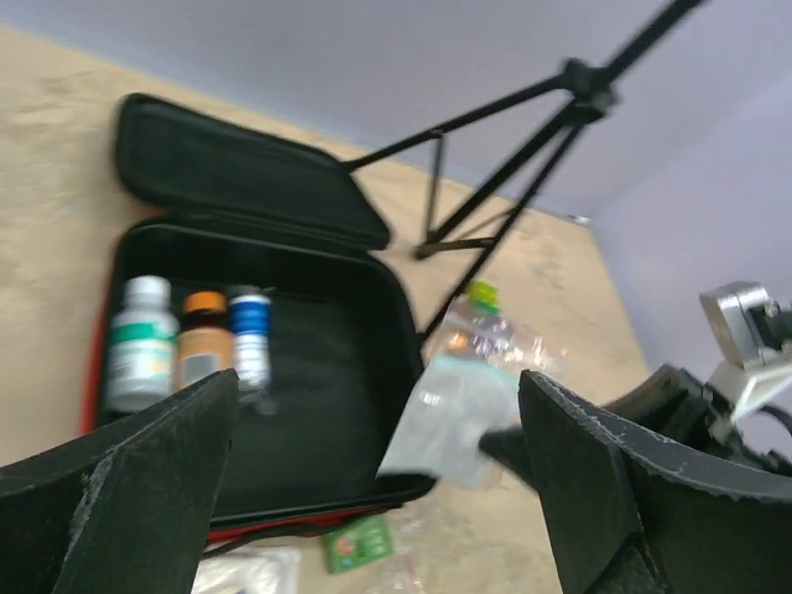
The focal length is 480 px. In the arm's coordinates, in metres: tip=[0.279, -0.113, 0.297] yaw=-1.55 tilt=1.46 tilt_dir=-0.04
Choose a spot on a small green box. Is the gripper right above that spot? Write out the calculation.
Small green box: at (361, 543)
Going straight down, the gripper lands at: (188, 523)
Gap right in the image ≈ 0.138 m
Gap up in the image ≈ -0.004 m
Image right, in the arm's axes = (cos(yaw), sin(yaw)) = (cos(-1.55), sin(-1.55)) = (0.021, -1.000)
Image up, in the arm's axes = (-sin(yaw), cos(yaw)) = (1.000, 0.021)
Move = gap right * image right + gap up * image up = 0.138 * (0.021, -1.000) + (-0.004) * (1.000, 0.021) = (-0.001, -0.138) m
Goal = tip + move = (0.279, -0.113) + (-0.001, -0.138) = (0.278, -0.251) m
Distance to move = sqrt((-0.001)^2 + (-0.138)^2) = 0.138 m
Lined up (within 0.02 m)? 0.138 >= 0.02, so no
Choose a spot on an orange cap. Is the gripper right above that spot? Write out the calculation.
Orange cap: at (207, 300)
Going straight down, the gripper lands at: (188, 523)
Gap right in the image ≈ -0.032 m, after correcting for the viewing angle (in raw pixels, the point is right of the landing spot)
Gap up in the image ≈ 0.163 m
Image right, in the arm's axes = (cos(yaw), sin(yaw)) = (cos(-1.55), sin(-1.55)) = (0.021, -1.000)
Image up, in the arm's axes = (-sin(yaw), cos(yaw)) = (1.000, 0.021)
Move = gap right * image right + gap up * image up = -0.032 * (0.021, -1.000) + 0.163 * (1.000, 0.021) = (0.162, 0.035) m
Goal = tip + move = (0.279, -0.113) + (0.162, 0.035) = (0.441, -0.078) m
Distance to move = sqrt(0.162^2 + 0.035^2) = 0.166 m
Lined up (within 0.02 m)? 0.166 >= 0.02, so no
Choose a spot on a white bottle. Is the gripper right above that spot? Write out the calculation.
White bottle: at (144, 331)
Going straight down, the gripper lands at: (188, 523)
Gap right in the image ≈ -0.069 m
Gap up in the image ≈ 0.116 m
Image right, in the arm's axes = (cos(yaw), sin(yaw)) = (cos(-1.55), sin(-1.55)) = (0.021, -1.000)
Image up, in the arm's axes = (-sin(yaw), cos(yaw)) = (1.000, 0.021)
Move = gap right * image right + gap up * image up = -0.069 * (0.021, -1.000) + 0.116 * (1.000, 0.021) = (0.115, 0.071) m
Goal = tip + move = (0.279, -0.113) + (0.115, 0.071) = (0.394, -0.042) m
Distance to move = sqrt(0.115^2 + 0.071^2) = 0.135 m
Lined up (within 0.02 m)? 0.135 >= 0.02, so no
